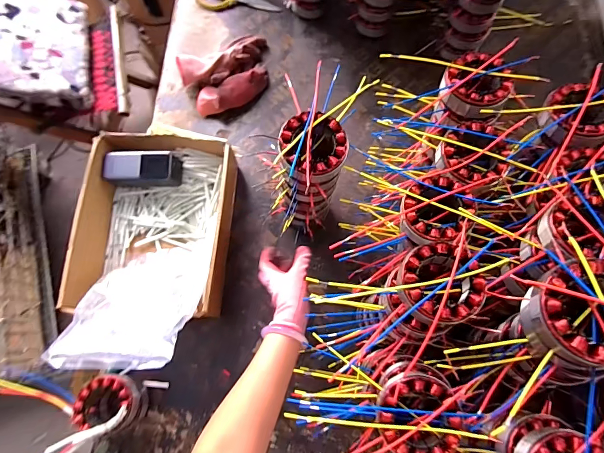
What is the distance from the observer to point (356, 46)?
0.794m

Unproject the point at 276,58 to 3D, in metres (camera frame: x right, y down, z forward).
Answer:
(-0.052, -0.362, 0.791)

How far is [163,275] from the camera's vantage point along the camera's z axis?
63.4cm

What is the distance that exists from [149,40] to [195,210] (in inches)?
29.22

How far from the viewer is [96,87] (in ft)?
3.510

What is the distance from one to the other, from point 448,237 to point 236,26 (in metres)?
0.697

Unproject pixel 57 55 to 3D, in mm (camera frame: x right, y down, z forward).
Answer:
(-649, -452, 1007)

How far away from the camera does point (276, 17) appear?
2.729 feet

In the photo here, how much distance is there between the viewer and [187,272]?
640 mm

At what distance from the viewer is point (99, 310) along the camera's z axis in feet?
1.832

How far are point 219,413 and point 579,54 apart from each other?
95.0 centimetres

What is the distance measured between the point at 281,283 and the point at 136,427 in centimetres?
35.9

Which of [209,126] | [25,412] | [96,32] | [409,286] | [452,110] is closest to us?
[409,286]

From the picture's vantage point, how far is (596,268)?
28.0 cm

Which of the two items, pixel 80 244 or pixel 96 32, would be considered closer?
pixel 80 244

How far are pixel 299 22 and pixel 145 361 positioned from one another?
75.8 centimetres

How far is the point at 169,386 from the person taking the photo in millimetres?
618

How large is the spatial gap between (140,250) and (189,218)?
108 millimetres

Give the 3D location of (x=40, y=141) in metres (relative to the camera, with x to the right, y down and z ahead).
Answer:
(-0.915, -0.292, 1.311)

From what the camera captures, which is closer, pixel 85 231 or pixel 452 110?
pixel 452 110

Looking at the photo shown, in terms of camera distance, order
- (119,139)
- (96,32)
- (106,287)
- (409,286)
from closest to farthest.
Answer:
1. (409,286)
2. (106,287)
3. (119,139)
4. (96,32)

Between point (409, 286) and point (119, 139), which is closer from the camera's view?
point (409, 286)

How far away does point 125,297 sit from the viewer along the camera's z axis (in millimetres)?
585
